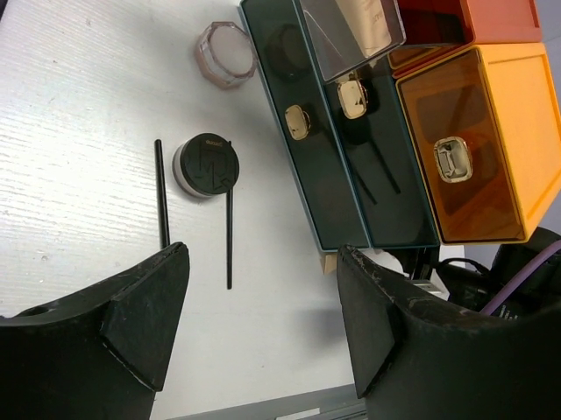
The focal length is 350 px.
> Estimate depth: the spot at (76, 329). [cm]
It's about 6.6 cm away.
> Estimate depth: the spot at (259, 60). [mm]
That's 425 mm.
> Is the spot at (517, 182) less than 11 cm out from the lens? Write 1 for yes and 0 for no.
0
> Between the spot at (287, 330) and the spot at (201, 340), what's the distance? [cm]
Close to 11.4 cm.
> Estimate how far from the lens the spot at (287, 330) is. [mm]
408 mm, roughly.
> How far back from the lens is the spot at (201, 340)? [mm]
Its depth is about 336 mm.
